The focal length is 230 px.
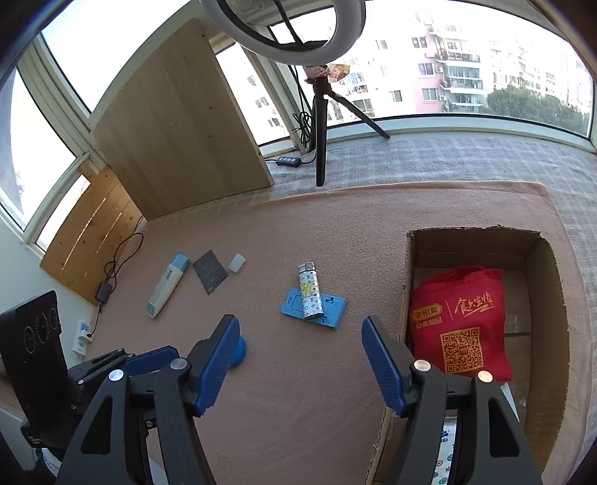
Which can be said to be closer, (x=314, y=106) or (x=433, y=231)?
(x=433, y=231)

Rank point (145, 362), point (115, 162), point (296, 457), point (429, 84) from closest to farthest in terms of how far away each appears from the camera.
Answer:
point (145, 362), point (296, 457), point (429, 84), point (115, 162)

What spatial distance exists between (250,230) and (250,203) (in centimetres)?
8.5

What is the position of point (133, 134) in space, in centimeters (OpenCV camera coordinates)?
(-44.4, -33.3, 42.7)

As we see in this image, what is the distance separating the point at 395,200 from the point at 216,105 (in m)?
0.36

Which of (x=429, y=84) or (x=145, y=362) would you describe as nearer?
(x=145, y=362)

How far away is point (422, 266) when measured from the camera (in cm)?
24.1

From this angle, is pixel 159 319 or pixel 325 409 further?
pixel 159 319

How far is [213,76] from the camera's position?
300 mm

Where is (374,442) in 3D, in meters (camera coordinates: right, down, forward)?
(0.074, 0.181, 0.165)

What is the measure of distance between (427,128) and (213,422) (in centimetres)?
64.5

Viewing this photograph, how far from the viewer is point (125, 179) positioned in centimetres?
56.8

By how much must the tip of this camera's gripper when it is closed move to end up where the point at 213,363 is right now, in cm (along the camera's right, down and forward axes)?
(-3.5, 0.5, -4.9)

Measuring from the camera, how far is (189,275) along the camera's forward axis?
0.41 m

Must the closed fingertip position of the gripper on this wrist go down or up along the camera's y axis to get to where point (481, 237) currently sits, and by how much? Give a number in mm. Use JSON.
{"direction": "up", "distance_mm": 59}

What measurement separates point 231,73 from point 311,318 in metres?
0.51

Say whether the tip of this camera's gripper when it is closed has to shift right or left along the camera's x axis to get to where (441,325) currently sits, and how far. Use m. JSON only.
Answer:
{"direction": "right", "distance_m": 0.119}

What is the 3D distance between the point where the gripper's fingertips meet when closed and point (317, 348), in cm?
13.6

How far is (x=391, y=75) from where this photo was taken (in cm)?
33.7

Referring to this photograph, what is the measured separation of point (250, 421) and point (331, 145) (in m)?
0.53

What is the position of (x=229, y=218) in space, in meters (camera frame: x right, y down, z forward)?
(-0.147, -0.085, 0.462)

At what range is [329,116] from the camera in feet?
1.50

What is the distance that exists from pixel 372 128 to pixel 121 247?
892mm

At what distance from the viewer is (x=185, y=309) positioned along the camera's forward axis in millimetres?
367

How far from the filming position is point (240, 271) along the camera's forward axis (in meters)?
0.36

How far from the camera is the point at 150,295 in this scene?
43.9 cm

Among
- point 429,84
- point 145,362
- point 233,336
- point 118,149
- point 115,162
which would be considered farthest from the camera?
point 115,162
